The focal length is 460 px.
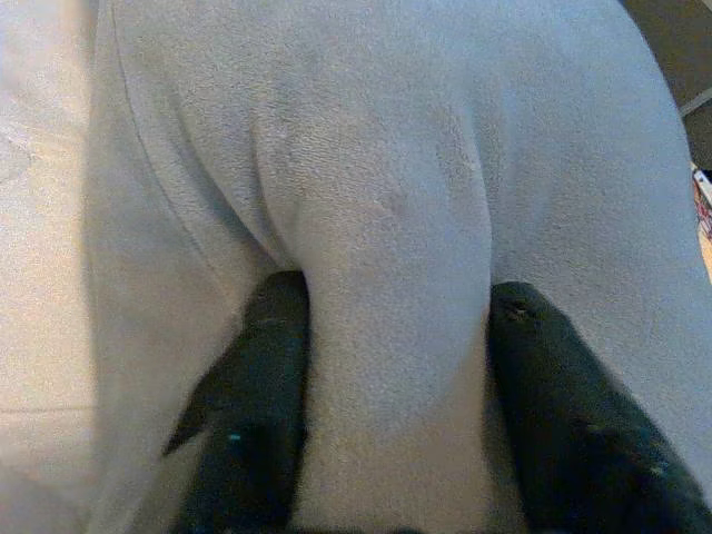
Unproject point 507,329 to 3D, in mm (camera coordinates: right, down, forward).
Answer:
(25, 10, 76)

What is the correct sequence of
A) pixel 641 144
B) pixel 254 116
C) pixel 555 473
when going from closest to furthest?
pixel 555 473 → pixel 254 116 → pixel 641 144

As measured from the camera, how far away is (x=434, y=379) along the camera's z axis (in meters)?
0.071

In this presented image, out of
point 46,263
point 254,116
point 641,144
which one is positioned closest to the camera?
point 254,116

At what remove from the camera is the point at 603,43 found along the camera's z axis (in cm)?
11.1

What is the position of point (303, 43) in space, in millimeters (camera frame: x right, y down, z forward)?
(-11, -43, 86)

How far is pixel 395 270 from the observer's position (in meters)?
0.073

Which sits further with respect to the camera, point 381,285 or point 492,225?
point 492,225

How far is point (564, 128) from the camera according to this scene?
0.103 m

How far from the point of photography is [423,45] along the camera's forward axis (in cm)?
8.7

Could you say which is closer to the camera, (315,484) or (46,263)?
(315,484)

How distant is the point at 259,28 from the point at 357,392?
0.233ft

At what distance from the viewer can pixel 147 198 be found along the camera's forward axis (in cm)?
10.4

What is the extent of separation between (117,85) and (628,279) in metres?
0.126

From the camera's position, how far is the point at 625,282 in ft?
0.342

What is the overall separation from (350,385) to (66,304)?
5.10 inches

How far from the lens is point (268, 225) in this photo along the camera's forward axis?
9.0cm

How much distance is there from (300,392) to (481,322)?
0.033 meters

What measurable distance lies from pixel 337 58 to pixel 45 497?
140 millimetres

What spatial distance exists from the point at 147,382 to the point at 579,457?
0.310 feet

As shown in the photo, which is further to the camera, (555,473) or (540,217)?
(540,217)

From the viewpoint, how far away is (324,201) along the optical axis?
78 mm

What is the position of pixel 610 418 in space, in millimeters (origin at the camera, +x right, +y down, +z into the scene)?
(34, 20, 61)
